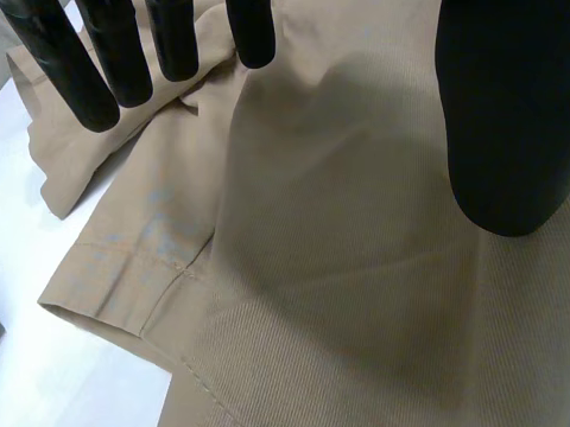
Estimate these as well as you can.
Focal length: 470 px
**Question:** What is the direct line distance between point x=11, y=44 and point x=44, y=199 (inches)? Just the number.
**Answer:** 17.1

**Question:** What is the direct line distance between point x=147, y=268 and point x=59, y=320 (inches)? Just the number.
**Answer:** 3.3

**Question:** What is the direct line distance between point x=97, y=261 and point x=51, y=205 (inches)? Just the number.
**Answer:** 4.6

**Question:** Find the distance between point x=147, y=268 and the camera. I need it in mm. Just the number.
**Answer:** 205

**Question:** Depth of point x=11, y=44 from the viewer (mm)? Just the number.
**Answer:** 611

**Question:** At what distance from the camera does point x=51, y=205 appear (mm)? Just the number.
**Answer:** 306

